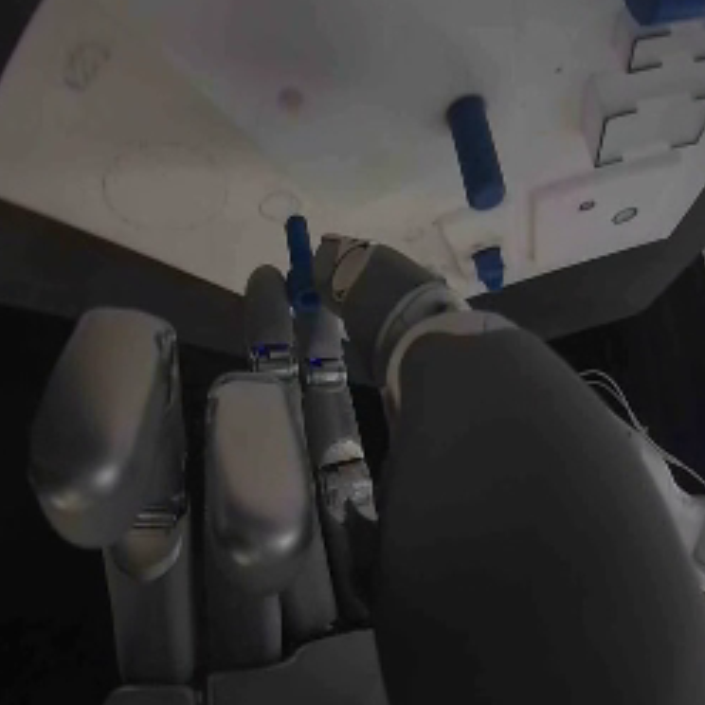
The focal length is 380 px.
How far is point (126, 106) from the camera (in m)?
0.11
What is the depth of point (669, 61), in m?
0.12
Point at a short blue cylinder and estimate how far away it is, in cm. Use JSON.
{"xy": [481, 169], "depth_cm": 13.2}
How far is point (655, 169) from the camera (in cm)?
20.7
